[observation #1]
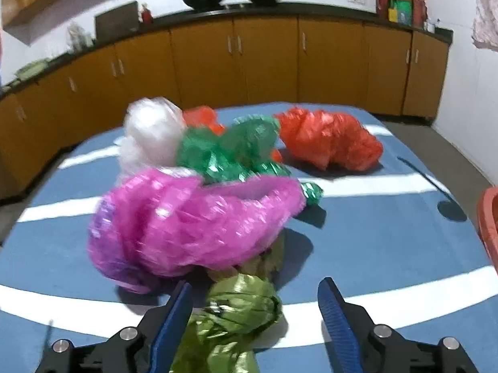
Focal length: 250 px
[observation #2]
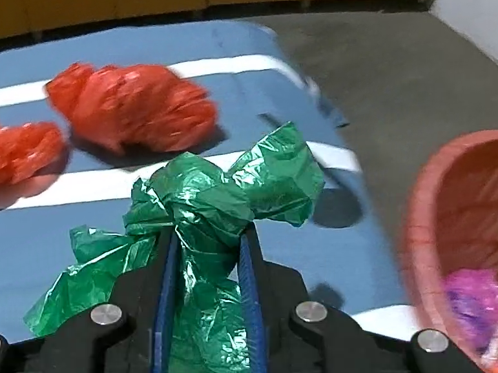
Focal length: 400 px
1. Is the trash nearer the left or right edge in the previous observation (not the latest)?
left
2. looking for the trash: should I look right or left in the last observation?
right
